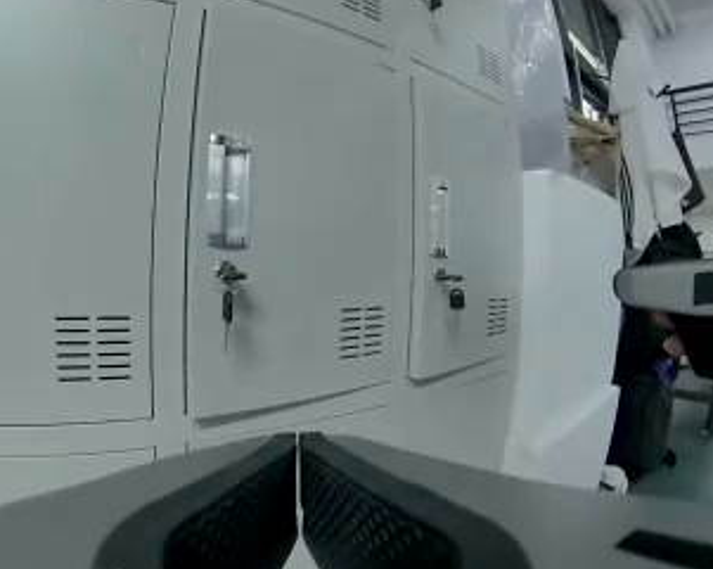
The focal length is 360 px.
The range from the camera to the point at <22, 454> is 0.222 meters.
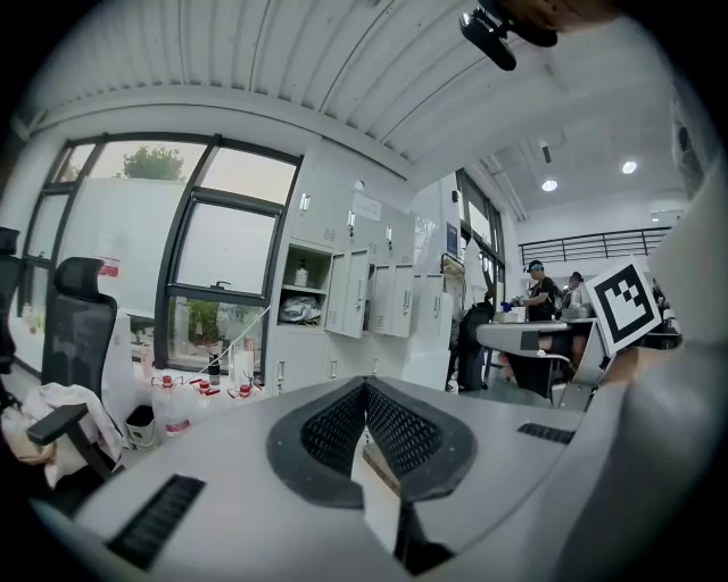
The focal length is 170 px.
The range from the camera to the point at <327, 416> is 0.070 meters.
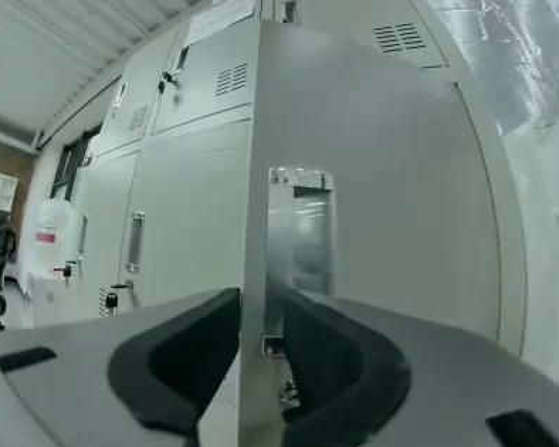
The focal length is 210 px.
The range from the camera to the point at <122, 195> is 0.404 meters.
